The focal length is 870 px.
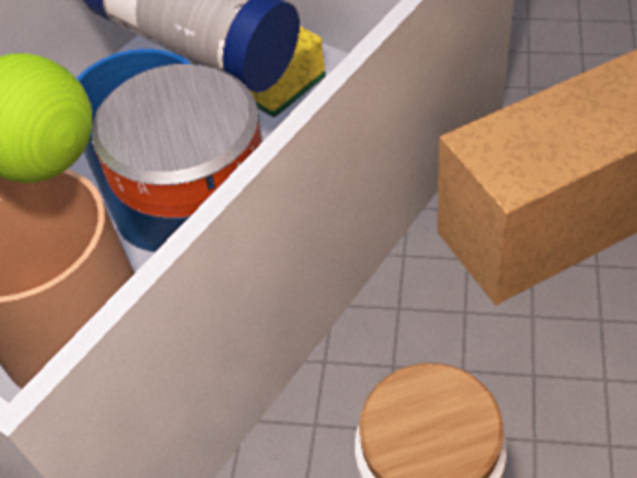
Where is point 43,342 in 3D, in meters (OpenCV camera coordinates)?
(-0.143, 0.054, 0.463)

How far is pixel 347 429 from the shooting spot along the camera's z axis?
0.485 metres

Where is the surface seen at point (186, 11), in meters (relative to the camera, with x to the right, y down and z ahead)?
(-0.074, -0.129, 0.501)

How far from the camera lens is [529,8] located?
69.9 cm

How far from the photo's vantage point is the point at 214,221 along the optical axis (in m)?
0.367

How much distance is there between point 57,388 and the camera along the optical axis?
1.066 ft

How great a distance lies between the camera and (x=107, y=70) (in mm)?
541

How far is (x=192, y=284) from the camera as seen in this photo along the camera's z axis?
37.3 centimetres

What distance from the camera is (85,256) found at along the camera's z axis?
0.444 meters

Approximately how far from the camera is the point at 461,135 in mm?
493
